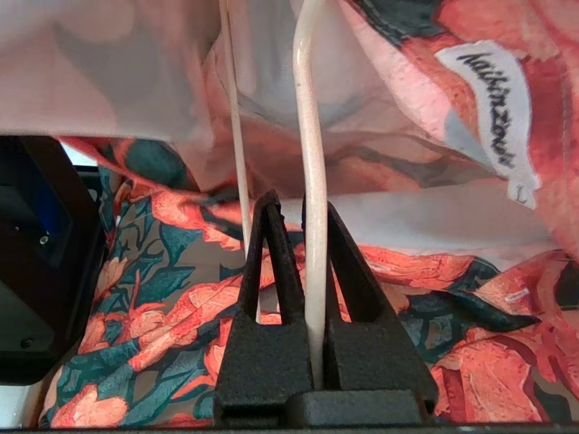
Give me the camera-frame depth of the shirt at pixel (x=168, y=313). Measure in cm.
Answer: 31.9 centimeters
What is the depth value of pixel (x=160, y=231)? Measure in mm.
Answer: 374 millimeters
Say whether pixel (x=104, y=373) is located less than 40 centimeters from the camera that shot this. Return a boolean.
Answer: True
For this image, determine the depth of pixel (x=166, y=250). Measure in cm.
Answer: 36.0 centimeters
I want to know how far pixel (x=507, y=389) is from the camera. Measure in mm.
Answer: 220 millimeters
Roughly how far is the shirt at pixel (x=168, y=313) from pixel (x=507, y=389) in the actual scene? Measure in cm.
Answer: 24.2 centimeters
